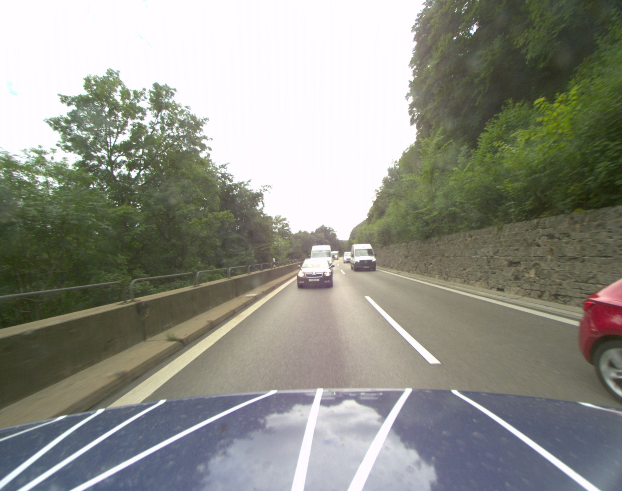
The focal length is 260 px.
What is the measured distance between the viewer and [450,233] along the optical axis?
14241mm

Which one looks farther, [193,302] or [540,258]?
[540,258]

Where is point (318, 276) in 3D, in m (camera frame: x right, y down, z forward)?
(0.37, 1.51, 12.36)

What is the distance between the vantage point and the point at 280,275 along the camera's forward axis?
61.5ft

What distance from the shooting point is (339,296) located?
1041 centimetres

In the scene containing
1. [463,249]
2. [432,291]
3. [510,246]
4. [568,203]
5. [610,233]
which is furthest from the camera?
[463,249]

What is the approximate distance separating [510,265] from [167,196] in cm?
1559

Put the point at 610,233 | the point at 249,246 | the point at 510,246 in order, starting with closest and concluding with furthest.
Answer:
the point at 610,233
the point at 510,246
the point at 249,246

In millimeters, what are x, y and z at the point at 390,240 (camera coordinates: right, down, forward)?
(8543, -516, 27947)

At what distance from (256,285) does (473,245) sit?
9914 millimetres

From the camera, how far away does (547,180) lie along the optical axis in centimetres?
817

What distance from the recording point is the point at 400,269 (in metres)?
21.3

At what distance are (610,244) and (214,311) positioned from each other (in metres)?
9.97

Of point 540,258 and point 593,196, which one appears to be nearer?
point 593,196

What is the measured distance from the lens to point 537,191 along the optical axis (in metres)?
8.17

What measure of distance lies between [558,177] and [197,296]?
10957 millimetres

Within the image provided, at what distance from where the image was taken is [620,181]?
5.56 m

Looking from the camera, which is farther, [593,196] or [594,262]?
[593,196]

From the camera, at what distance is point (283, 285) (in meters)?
15.3

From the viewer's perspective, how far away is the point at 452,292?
10.5 m

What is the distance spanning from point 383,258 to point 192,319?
82.3 feet

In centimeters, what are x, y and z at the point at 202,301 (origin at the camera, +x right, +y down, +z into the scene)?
(-288, 151, 700)

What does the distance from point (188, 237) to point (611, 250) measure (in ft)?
67.9
